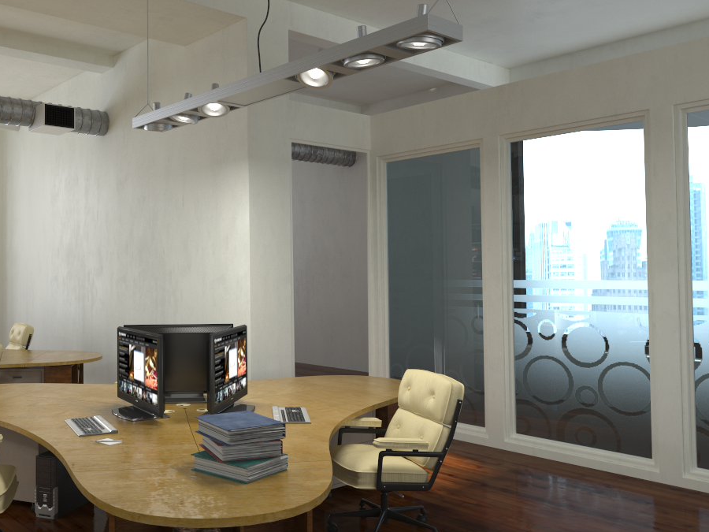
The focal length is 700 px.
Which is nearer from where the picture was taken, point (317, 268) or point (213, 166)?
point (213, 166)

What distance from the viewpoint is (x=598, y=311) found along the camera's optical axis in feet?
21.1

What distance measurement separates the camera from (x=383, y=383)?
19.6 feet

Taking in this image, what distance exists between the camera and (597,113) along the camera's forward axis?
20.8 feet

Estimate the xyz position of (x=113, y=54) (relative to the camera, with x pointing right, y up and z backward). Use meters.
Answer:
(-3.00, 2.67, -8.38)

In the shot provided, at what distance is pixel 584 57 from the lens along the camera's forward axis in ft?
31.1

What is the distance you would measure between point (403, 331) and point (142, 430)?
4182 mm

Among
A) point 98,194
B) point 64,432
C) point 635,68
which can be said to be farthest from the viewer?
point 98,194

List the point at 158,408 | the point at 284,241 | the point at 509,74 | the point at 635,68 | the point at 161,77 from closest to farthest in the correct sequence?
the point at 158,408 < the point at 635,68 < the point at 284,241 < the point at 161,77 < the point at 509,74

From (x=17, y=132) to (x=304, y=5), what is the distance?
6.00 meters

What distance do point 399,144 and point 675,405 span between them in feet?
11.6

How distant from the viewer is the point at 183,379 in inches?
195

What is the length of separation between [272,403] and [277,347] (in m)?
1.94

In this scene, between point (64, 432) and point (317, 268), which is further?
point (317, 268)

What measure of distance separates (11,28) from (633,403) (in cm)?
719

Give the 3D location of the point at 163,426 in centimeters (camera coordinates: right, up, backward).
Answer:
(-115, -98, -411)

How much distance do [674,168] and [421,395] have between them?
290 centimetres

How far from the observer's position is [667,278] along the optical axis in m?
6.00

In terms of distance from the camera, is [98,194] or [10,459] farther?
[98,194]

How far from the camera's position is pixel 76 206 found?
360 inches

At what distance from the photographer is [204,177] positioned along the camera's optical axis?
7127 millimetres

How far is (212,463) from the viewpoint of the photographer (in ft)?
10.5

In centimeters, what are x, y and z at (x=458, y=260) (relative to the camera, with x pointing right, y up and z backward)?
(102, 6, -733)
